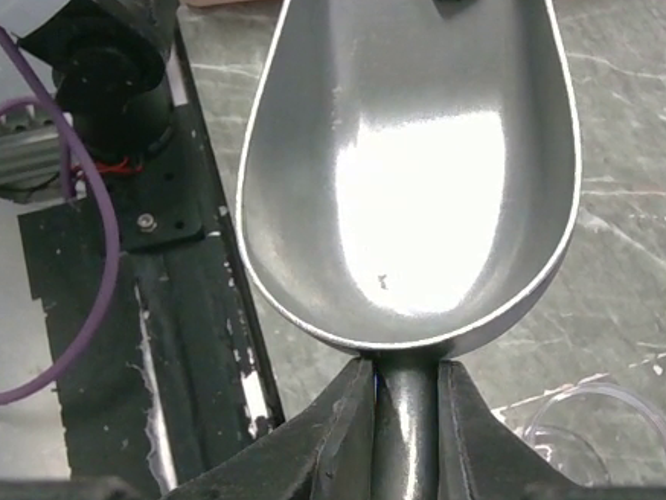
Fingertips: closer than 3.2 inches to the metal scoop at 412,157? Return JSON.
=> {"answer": true}
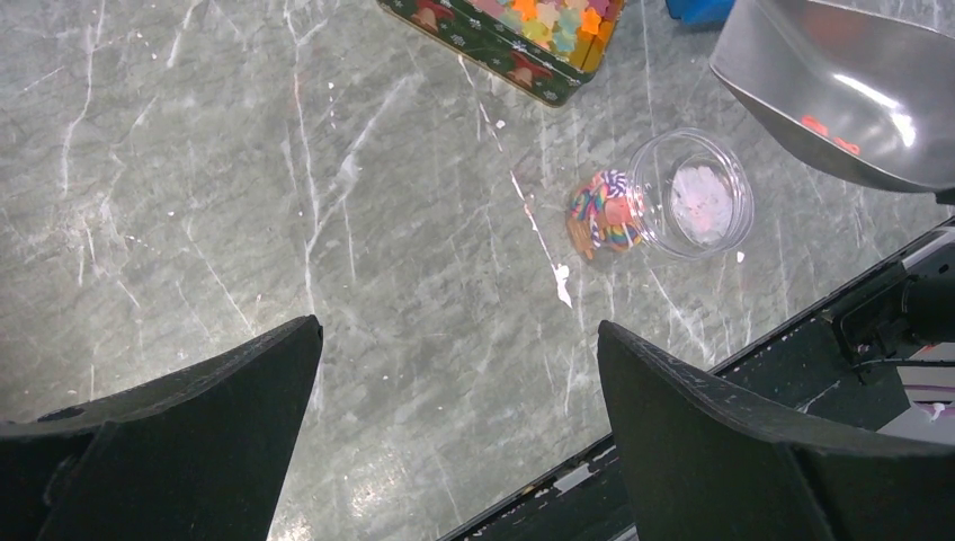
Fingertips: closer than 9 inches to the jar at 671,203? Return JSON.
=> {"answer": false}
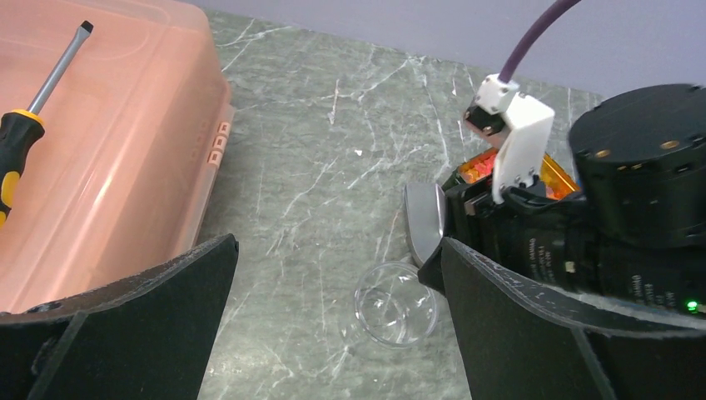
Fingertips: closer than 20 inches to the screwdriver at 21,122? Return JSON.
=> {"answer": true}
